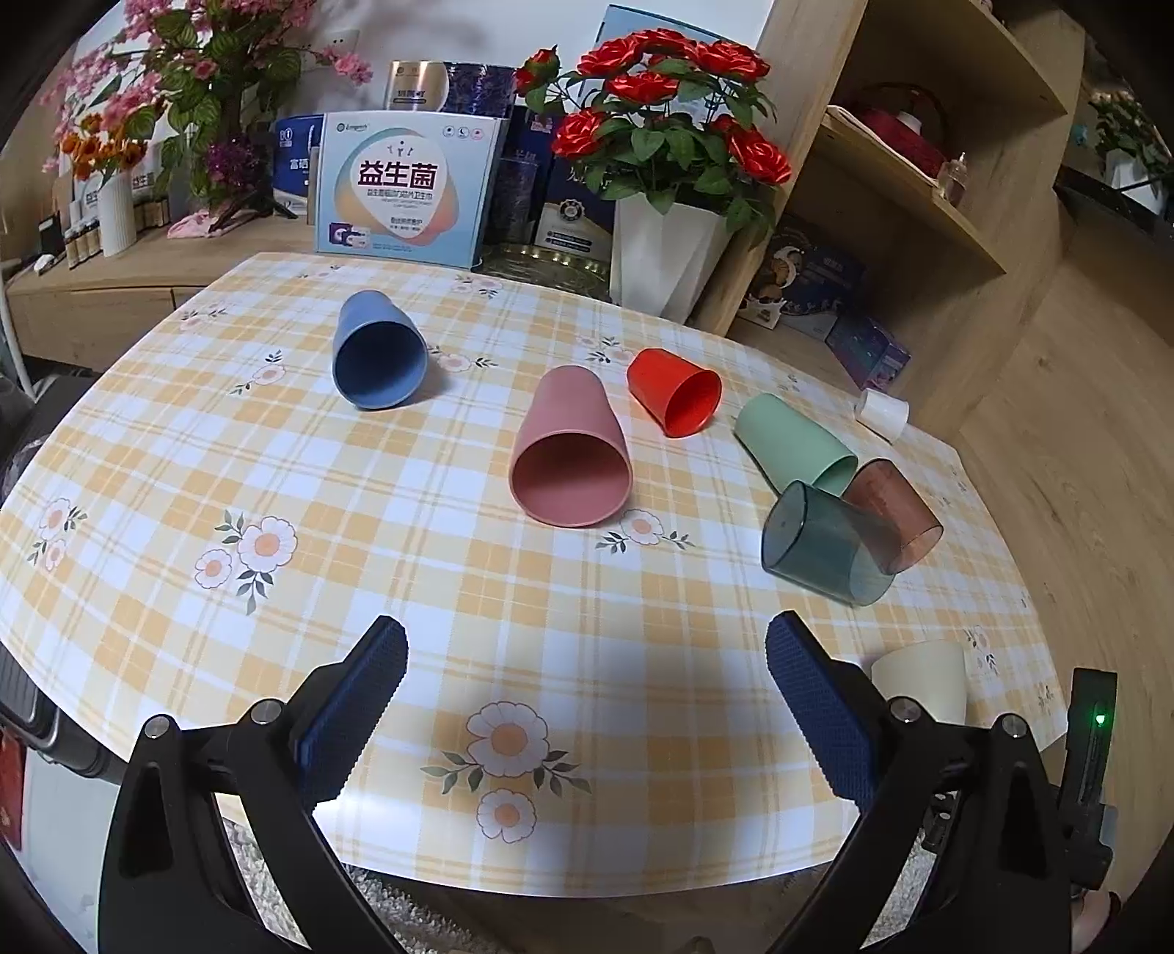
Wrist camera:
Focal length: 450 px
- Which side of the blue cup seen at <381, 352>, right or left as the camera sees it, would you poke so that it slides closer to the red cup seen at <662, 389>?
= left
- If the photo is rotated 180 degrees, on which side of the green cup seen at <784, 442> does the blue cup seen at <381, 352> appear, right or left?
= right
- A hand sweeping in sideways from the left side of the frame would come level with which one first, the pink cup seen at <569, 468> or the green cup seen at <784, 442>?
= the pink cup
